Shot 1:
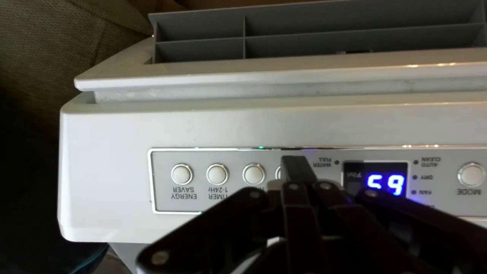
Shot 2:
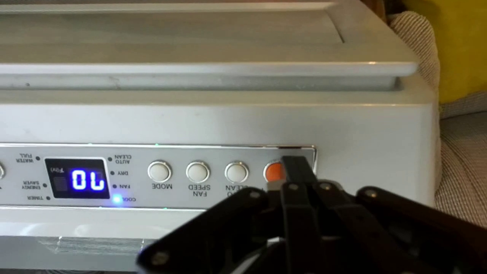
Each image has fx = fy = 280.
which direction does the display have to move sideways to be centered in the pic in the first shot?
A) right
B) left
B
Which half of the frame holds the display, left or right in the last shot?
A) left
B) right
A
